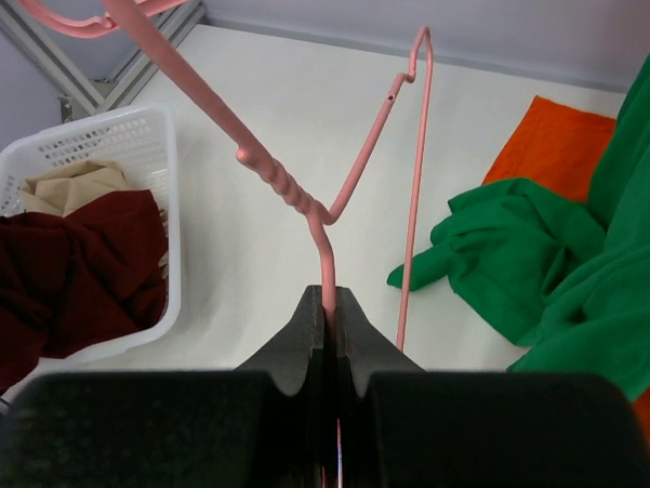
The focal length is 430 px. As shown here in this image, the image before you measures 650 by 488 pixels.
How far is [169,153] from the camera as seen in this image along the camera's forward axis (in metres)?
0.549

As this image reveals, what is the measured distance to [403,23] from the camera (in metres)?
0.681

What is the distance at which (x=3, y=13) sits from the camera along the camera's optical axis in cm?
55.8

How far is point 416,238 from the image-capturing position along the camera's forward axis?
54.8 centimetres

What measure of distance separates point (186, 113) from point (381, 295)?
18.53 inches

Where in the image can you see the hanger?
(310, 205)

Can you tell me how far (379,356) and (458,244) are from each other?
411mm

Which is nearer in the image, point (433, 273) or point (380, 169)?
point (433, 273)

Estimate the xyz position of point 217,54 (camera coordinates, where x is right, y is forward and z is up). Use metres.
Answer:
(-0.199, 0.787, 0.352)

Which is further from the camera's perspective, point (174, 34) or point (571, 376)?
point (174, 34)

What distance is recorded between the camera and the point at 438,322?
0.494 metres

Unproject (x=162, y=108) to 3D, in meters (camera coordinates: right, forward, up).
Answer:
(-0.225, 0.590, 0.188)

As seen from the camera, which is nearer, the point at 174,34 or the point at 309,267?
the point at 309,267

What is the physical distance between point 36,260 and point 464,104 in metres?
0.582

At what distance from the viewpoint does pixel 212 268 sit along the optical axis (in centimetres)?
58.2

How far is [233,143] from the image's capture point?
0.679 metres

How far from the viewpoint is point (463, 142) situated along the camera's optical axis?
60.2 cm

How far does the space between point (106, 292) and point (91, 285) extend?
0.066 ft
